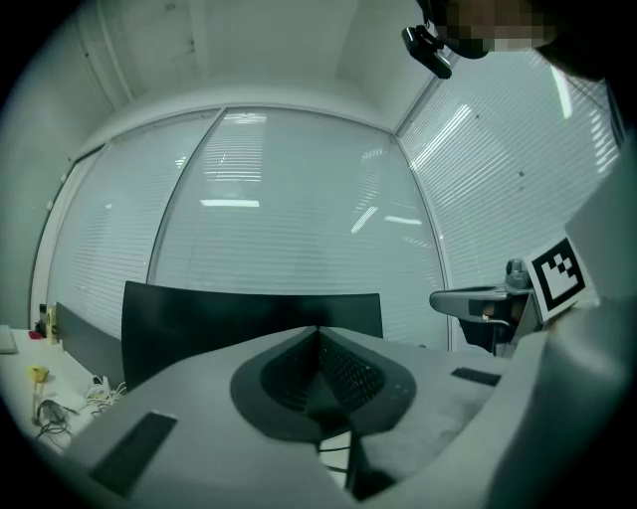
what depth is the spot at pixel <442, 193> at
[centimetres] 63.7 cm.
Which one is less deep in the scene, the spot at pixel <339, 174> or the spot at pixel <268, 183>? The spot at pixel <268, 183>.
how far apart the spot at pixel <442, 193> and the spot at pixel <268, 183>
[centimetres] 87.0 cm.
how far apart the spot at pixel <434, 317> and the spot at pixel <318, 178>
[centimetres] 81.3 cm.
